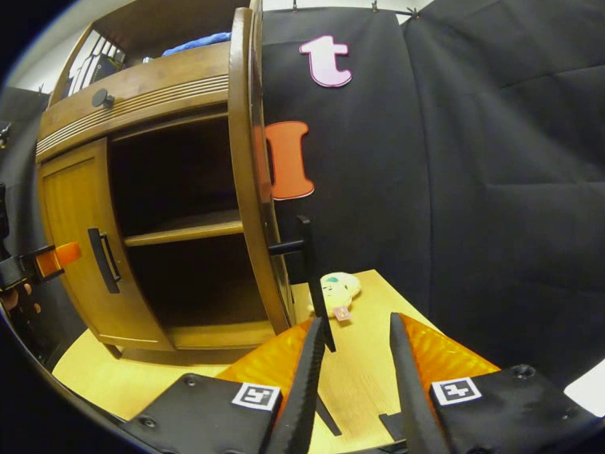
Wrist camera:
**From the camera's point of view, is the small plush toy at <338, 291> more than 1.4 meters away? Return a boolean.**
false

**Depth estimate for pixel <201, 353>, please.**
0.599 meters

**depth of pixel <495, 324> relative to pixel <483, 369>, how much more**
0.632 meters

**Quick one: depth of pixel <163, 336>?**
0.500 meters

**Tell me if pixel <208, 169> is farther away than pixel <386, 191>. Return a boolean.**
false

